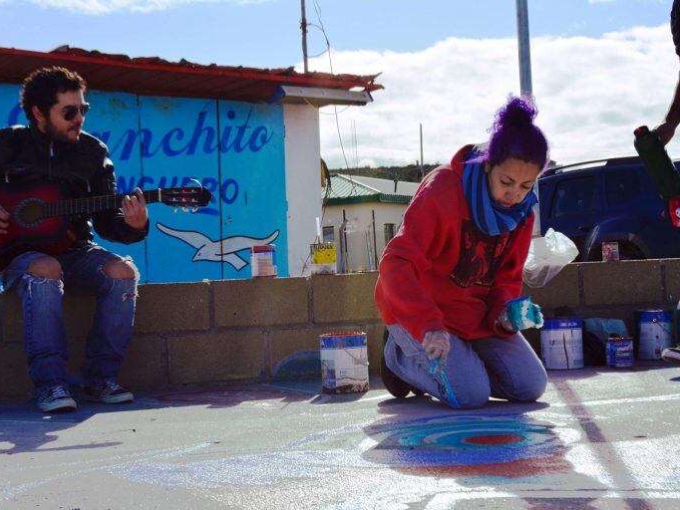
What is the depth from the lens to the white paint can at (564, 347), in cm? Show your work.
Edge pixels: (562, 317), (562, 370)
Real size across the view: about 31.3 cm
Apparent size = 370 - 317 = 53 px
Focal length: about 870 px
Depth = focal length * real size / apparent size = 870 * 31.3 / 53 = 513.8 cm
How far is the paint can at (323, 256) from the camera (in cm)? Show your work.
Edge pixels: (323, 242), (323, 273)
Real size across the view: about 19.0 cm
Apparent size = 273 - 242 = 31 px
Depth = focal length * real size / apparent size = 870 * 19.0 / 31 = 533.2 cm
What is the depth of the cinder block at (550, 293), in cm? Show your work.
Edge pixels: (524, 293), (580, 266)
Real size across the view: about 39.4 cm
Apparent size = sqrt((580 - 524)^2 + (293 - 266)^2) = 62 px
Depth = focal length * real size / apparent size = 870 * 39.4 / 62 = 552.9 cm
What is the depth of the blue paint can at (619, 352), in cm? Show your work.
Edge pixels: (619, 337), (619, 367)
Real size across the view: about 18.2 cm
Apparent size = 367 - 337 = 30 px
Depth = focal length * real size / apparent size = 870 * 18.2 / 30 = 527.8 cm
